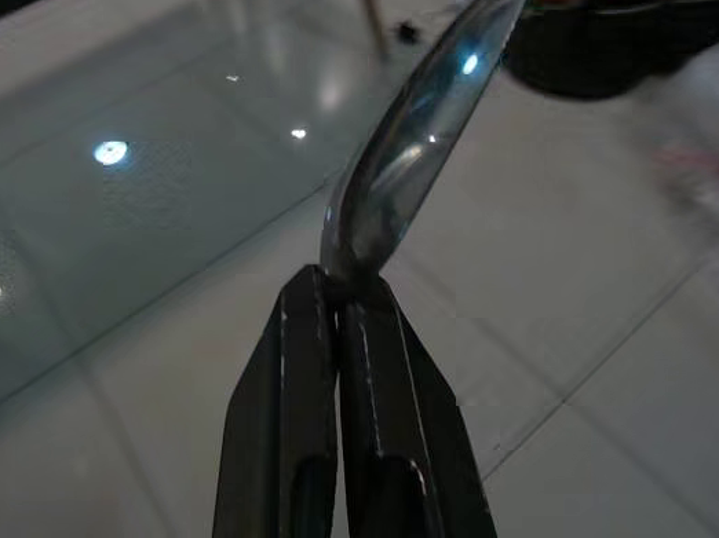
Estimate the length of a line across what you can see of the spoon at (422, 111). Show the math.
True size ≈ 1.5 cm
Edge pixels: (395, 96), (460, 132)
Apparent size = √((460 − 395)² + (132 − 96)²) = 74 px
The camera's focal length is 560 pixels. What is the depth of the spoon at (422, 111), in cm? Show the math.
Depth = focal length × true size / apparent size = 560 × 1.5 / 74 = 11.4 cm
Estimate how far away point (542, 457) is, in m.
0.762
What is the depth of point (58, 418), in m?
0.882
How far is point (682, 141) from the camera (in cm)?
97.7
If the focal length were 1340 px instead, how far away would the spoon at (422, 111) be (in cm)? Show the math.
Depth = focal length × true size / apparent size = 1340 × 1.5 / 74 = 27.2 cm
